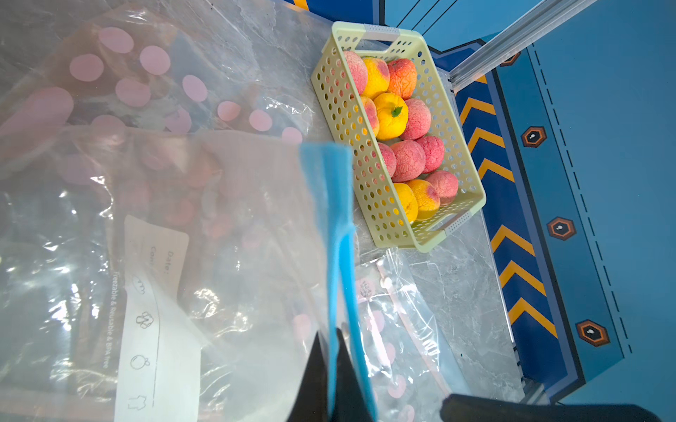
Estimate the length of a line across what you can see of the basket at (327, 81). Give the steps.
Actual size ≈ 29.7 cm
Edge pixels: (354, 23), (439, 242)
Size in pixels = √((439 - 354)² + (242 - 23)²) = 235 px
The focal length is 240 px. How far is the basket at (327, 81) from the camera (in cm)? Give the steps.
Distance = focal length · actual size / size in pixels = 240 · 29.7 / 235 = 30.3 cm
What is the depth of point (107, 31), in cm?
23.4
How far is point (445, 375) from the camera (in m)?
0.388
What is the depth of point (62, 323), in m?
0.184
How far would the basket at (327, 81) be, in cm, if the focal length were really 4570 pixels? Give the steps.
Distance = focal length · actual size / size in pixels = 4570 · 29.7 / 235 = 577.6 cm
